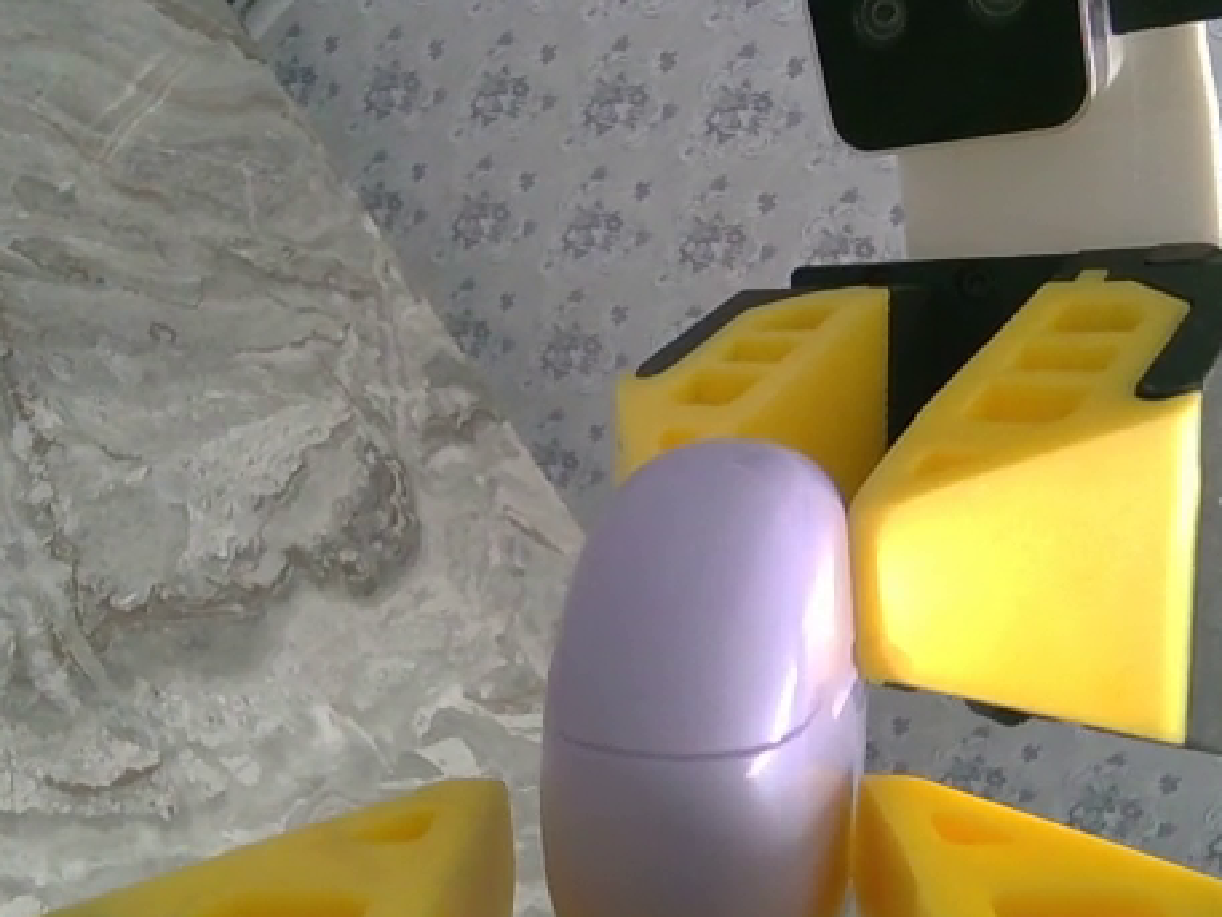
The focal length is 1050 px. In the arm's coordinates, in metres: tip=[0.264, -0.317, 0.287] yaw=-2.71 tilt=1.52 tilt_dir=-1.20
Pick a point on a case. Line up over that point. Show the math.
Case: at (707, 709)
Where the gripper would land: below the image
Error right in the image ≈ -0.021 m
Error up in the image ≈ -0.014 m (as if seen from straight overhead; perspective puts the point's pixel above the landing spot)
Image right, in the arm's axes = (cos(yaw), sin(yaw)) = (cos(-2.71), sin(-2.71)) = (-0.908, -0.418)
Image up, in the arm's axes = (-sin(yaw), cos(yaw)) = (0.418, -0.908)
Move = error right × image right + error up × image up = -0.021 × (-0.908, -0.418) + (-0.014) × (0.418, -0.908) = (0.013, 0.021) m
Goal = tip + move = (0.264, -0.317) + (0.013, 0.021) = (0.277, -0.296) m
Distance to move = √(0.013² + 0.021²) = 0.025 m
Already lined up (within 0.02 m)? 0.025 ≥ 0.02, so no
